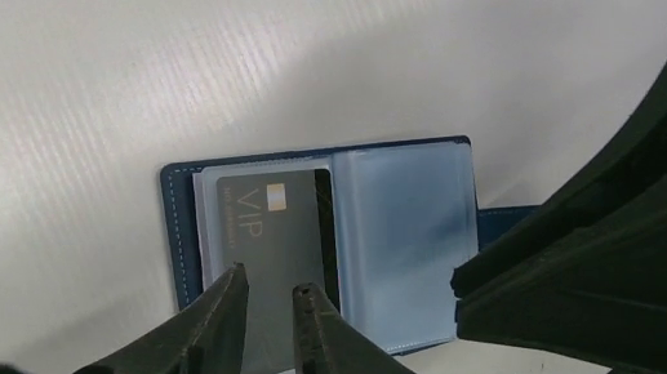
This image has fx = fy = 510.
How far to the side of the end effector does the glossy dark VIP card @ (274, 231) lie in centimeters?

0.1 cm right

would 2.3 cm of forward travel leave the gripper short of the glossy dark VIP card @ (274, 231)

Yes

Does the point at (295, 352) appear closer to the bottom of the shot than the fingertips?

Yes

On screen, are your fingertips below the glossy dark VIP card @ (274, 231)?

Yes

